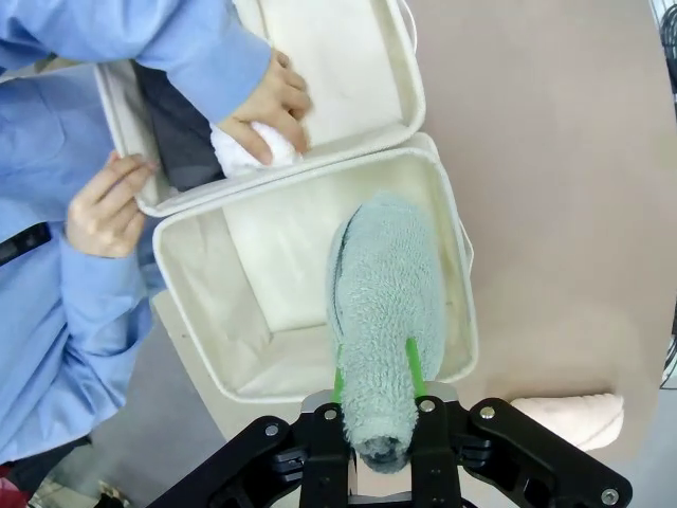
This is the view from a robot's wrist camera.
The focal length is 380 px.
Tell me which of the white roll near (231, 157) and the surface at (401, 144) is more distant from the lens.
Answer:
When the white roll near (231, 157) and the surface at (401, 144) are compared by camera distance, the farther is the white roll near (231, 157).
Judging from the image, how far is the white roll near (231, 157) from the surface at (550, 465), in centimeters? A rough figure will do.
Answer:
The direct distance between the white roll near (231, 157) and the surface at (550, 465) works out to 36 centimeters.
Estimate the real-world distance between the surface at (386, 403) and the surface at (401, 144). Use centimeters. A rough figure will do.
Answer:
The distance of the surface at (386, 403) from the surface at (401, 144) is about 22 centimeters.
Checking: how far is the surface at (52, 445) from my camera right now, in centimeters? A rough figure will do.
Answer:
Relative to the camera, the surface at (52, 445) sits at a depth of 33 centimeters.
Let me know the depth of the surface at (386, 403). Use centimeters. A rough figure will do.
Answer:
Judging by eye, the surface at (386, 403) is 10 centimeters from the camera.
Would you say the surface at (566, 467) is behind the surface at (555, 385), depth-wise, from the camera's view?
Answer:
no
